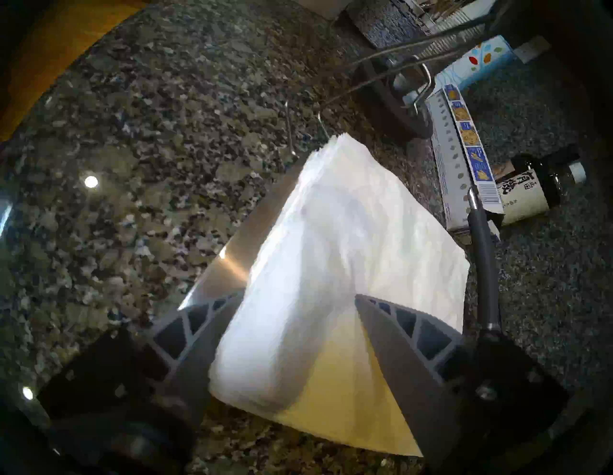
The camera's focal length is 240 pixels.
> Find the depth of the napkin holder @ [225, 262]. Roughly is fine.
In camera coordinates, the napkin holder @ [225, 262] has a depth of 12 centimetres.
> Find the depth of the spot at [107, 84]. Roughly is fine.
In camera coordinates, the spot at [107, 84] has a depth of 12 centimetres.
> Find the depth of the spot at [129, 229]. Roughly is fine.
In camera coordinates, the spot at [129, 229] has a depth of 11 centimetres.
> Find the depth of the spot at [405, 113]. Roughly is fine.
In camera coordinates, the spot at [405, 113] has a depth of 27 centimetres.
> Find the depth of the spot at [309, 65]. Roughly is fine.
In camera coordinates, the spot at [309, 65] has a depth of 25 centimetres.
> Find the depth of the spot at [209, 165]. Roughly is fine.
In camera coordinates, the spot at [209, 165] has a depth of 14 centimetres.
